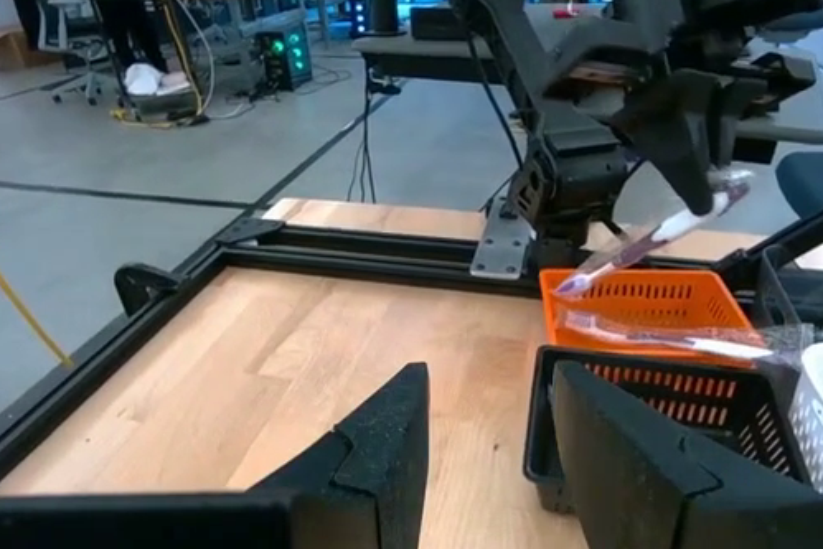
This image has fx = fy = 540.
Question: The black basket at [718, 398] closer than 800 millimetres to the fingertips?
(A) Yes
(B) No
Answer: (A) Yes

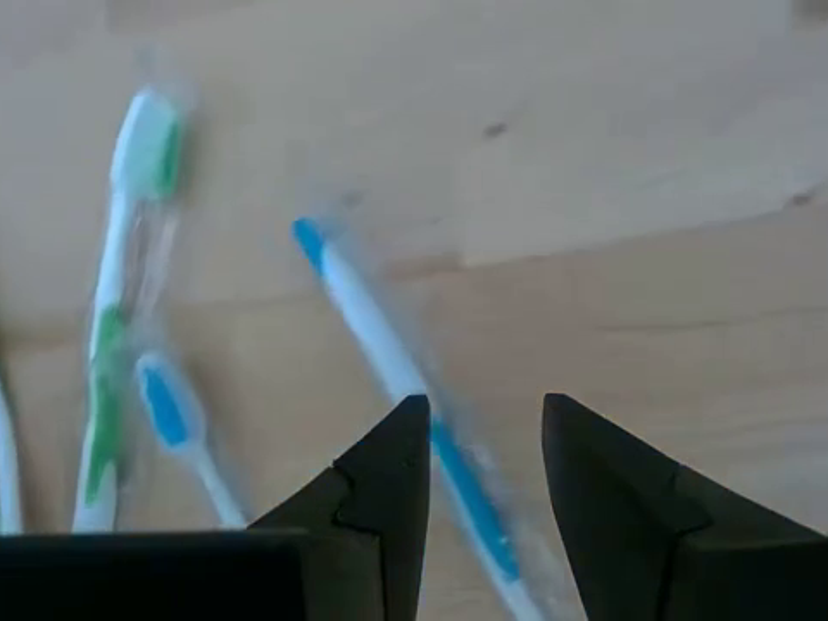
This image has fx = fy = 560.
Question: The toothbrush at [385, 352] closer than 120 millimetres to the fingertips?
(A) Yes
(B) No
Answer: (A) Yes

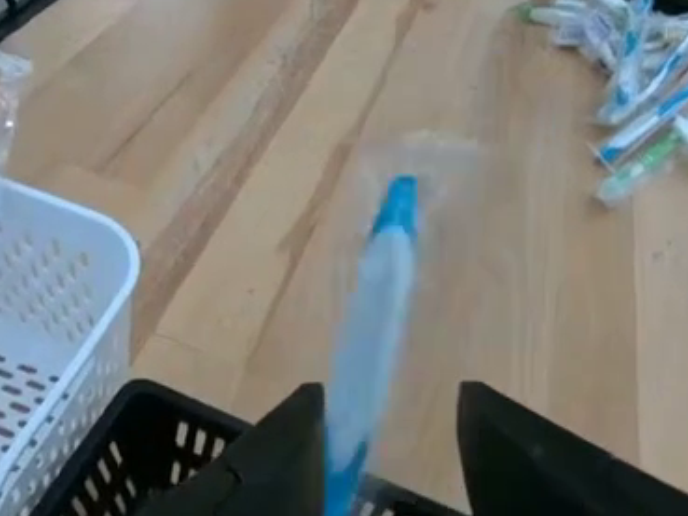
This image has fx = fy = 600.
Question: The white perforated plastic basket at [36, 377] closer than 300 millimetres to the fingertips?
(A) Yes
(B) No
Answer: (A) Yes

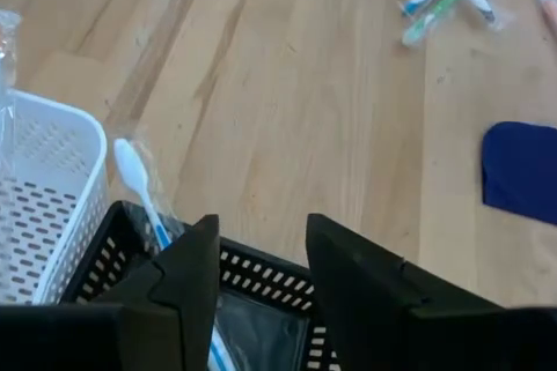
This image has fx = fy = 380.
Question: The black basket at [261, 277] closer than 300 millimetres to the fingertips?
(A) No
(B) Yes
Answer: (B) Yes

